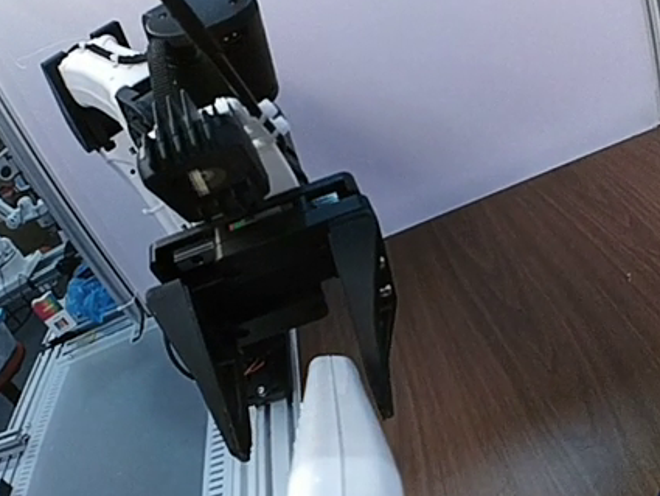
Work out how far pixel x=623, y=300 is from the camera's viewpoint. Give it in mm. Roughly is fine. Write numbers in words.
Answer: five hundred eighteen millimetres
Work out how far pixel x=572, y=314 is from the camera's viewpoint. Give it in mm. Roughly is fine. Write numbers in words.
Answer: five hundred thirty-five millimetres
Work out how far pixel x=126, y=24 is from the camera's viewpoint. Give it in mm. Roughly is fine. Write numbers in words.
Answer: six hundred fifty-nine millimetres
